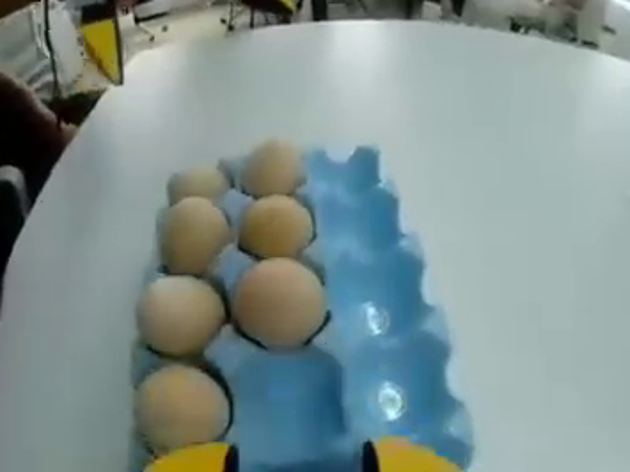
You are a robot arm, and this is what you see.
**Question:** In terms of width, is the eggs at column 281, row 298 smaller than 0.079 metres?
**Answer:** Yes.

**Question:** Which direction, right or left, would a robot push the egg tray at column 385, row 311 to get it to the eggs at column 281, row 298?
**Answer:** Left.

